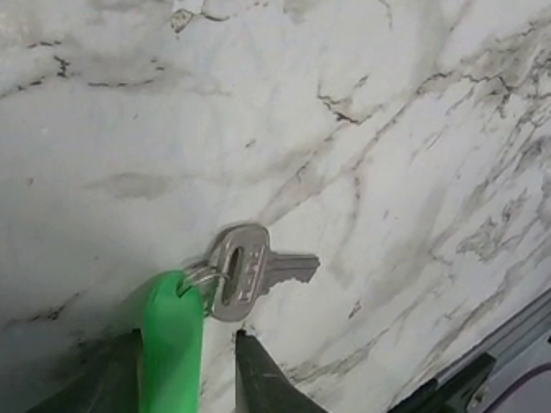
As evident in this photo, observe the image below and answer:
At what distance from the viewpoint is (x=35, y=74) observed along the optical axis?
96mm

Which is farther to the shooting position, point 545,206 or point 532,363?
point 532,363

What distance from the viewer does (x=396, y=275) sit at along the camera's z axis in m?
0.260

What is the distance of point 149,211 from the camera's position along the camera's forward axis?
5.12 inches

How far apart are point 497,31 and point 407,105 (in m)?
0.047

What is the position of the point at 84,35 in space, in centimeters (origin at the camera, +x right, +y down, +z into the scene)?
(-3.0, -2.7, 10.0)

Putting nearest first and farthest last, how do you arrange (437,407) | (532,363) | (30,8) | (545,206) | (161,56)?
(30,8)
(161,56)
(545,206)
(437,407)
(532,363)

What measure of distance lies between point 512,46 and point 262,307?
0.415ft

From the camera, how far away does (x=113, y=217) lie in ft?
0.404

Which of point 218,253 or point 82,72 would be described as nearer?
point 82,72

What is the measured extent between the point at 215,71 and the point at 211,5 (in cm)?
1.3

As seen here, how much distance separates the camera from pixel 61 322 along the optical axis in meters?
0.125

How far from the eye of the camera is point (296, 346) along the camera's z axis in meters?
0.220

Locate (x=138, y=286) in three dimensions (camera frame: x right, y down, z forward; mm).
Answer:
(-30, 18, 139)

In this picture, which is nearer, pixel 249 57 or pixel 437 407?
pixel 249 57

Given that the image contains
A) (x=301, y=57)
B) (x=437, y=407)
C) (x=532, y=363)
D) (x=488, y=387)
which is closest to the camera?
(x=301, y=57)

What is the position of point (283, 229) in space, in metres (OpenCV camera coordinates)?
(0.002, 0.006, 0.175)

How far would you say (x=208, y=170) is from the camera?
13.9 cm

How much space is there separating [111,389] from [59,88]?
0.050 metres

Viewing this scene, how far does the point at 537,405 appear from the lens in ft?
2.286

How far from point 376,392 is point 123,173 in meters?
0.244

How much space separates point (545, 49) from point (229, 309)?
0.548 feet

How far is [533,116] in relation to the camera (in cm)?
28.9
